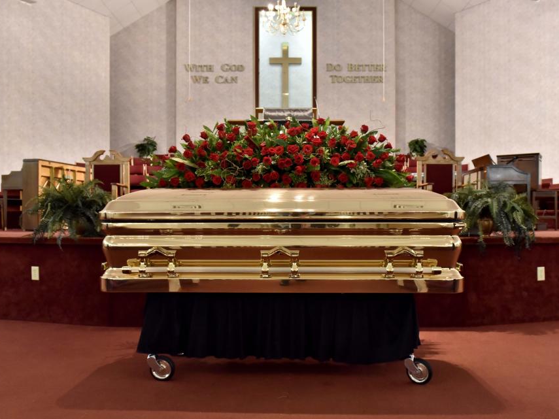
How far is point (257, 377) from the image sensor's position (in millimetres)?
2230

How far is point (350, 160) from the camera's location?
2.30m

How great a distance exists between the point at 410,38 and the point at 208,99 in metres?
5.22

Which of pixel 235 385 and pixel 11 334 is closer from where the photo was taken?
pixel 235 385

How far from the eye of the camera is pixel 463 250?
3.21m

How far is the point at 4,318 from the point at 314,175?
9.21ft

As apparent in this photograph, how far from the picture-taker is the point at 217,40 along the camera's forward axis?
10.8 metres

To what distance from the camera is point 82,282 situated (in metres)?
3.34

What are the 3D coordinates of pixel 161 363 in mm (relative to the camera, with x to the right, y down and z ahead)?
(-580, 753, 2193)

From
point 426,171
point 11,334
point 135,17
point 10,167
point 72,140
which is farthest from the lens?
point 135,17

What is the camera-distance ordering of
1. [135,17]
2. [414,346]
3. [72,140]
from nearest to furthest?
[414,346]
[72,140]
[135,17]

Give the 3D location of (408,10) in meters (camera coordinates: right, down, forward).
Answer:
(3.22, -4.97, 11.09)

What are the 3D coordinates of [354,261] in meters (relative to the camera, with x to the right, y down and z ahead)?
(0.32, 0.22, 1.91)

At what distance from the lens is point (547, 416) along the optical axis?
5.88ft

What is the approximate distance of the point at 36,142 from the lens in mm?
8411

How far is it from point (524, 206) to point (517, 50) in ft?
23.8

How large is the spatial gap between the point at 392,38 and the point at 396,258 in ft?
33.3

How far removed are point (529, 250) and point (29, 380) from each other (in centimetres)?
330

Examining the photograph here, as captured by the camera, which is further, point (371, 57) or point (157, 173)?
point (371, 57)

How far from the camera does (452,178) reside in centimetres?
666

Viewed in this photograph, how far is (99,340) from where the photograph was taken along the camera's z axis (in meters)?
2.96

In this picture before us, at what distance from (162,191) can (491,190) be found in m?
2.41

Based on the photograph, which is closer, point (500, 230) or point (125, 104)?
point (500, 230)
